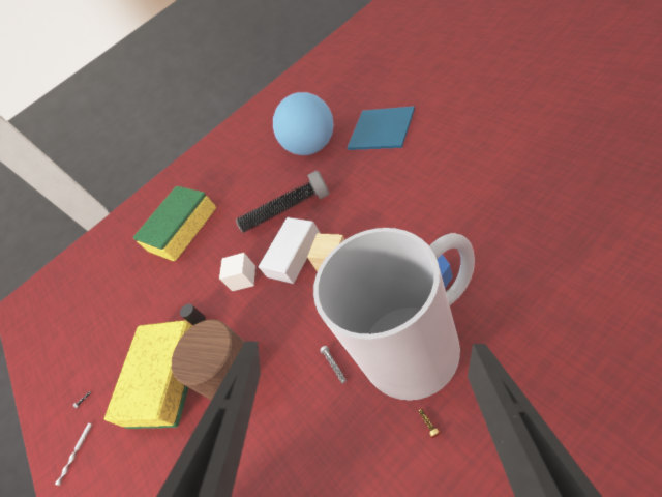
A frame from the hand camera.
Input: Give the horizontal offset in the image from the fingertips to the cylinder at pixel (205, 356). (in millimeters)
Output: 119 mm left.
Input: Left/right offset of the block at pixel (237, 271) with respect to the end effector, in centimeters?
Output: 11.0 cm left.
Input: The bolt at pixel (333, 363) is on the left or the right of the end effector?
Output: Left.
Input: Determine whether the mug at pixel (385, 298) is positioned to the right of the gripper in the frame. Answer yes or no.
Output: Yes.
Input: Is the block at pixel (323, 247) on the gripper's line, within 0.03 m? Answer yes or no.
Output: No.
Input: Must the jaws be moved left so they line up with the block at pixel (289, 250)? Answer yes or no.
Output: Yes.
